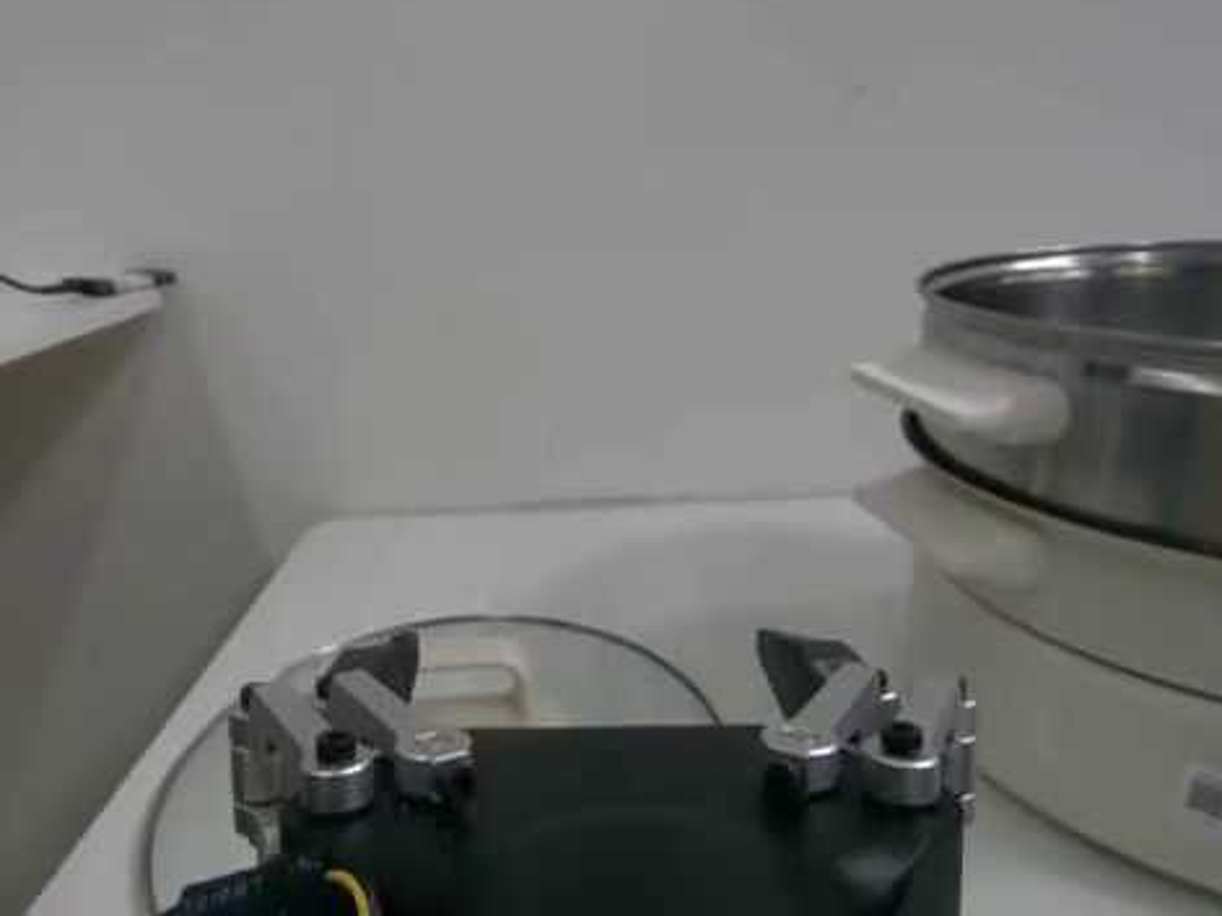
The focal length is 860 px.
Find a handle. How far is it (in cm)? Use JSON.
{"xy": [992, 403], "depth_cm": 31.1}
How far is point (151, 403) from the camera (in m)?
0.73
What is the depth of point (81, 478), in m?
0.75
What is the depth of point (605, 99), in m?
0.63
